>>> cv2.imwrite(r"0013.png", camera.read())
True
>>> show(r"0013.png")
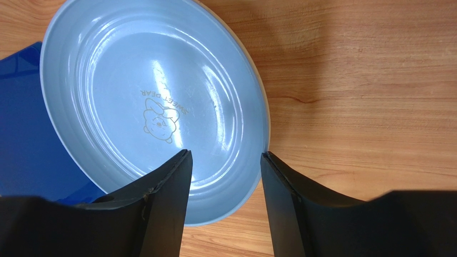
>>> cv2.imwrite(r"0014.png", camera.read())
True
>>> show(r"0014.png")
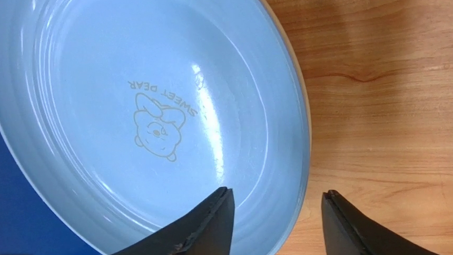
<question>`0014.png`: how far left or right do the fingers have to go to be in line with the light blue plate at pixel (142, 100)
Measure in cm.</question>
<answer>left: 7.7 cm</answer>
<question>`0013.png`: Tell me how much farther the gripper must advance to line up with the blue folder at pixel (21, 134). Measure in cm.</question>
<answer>9.9 cm</answer>
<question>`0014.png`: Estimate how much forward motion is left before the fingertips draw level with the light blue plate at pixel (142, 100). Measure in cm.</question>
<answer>6.7 cm</answer>
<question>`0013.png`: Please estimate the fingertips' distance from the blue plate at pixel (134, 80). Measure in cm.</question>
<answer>10.7 cm</answer>
